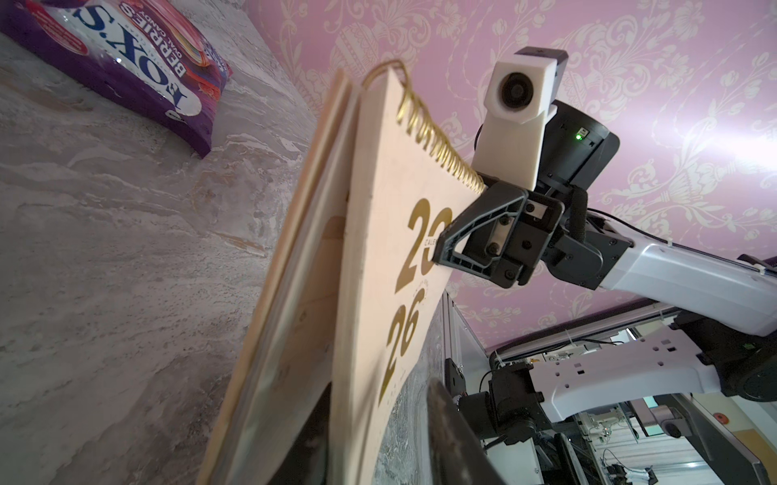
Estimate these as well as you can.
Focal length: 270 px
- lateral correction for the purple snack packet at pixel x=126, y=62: Left: 8 inches.
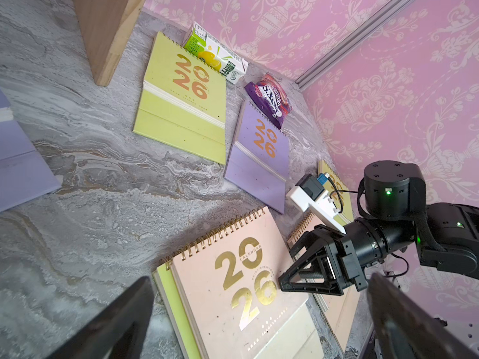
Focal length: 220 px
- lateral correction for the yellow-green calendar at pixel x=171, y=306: Left: 4 inches.
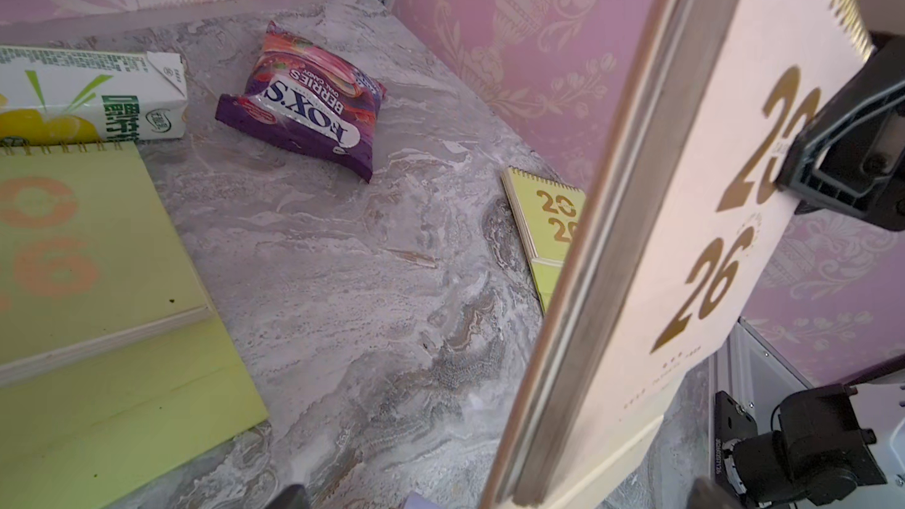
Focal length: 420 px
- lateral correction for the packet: Left: 7 inches.
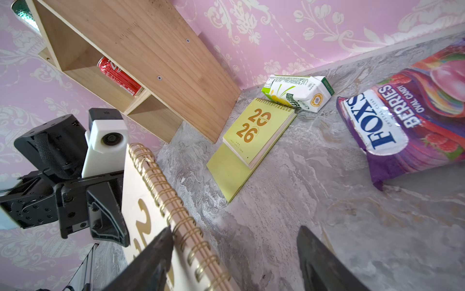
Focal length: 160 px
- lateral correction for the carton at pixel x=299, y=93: Right: 4 inches.
